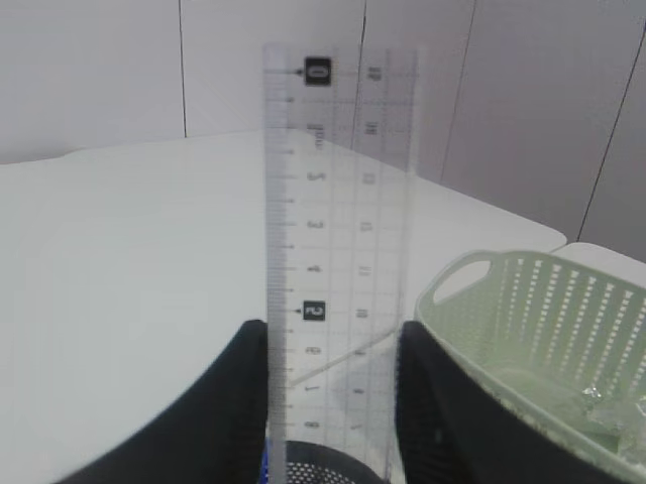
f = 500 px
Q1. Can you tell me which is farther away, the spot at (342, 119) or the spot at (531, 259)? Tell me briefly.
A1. The spot at (531, 259) sits farther back.

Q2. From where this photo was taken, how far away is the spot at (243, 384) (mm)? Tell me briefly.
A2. 90 mm.

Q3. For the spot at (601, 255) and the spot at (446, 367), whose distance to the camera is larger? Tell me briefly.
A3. the spot at (601, 255)

